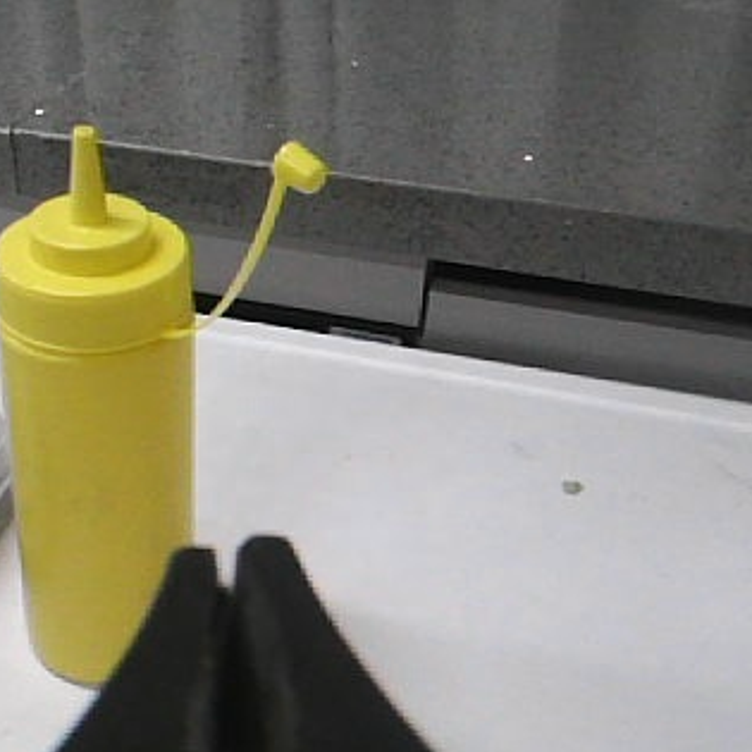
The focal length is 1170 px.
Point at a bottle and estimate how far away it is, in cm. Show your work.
Pixel: (96, 268)
Edges: (8, 412), (193, 394)
Size in the image = √((193 - 8)² + (412 - 394)²) = 186 px
Real size ≈ 5.9 cm
Depth = focal length · real size / size in the image = 1170 · 5.9 / 186 = 37.1 cm
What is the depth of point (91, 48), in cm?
73.8
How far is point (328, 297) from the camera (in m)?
0.63
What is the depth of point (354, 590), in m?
0.47
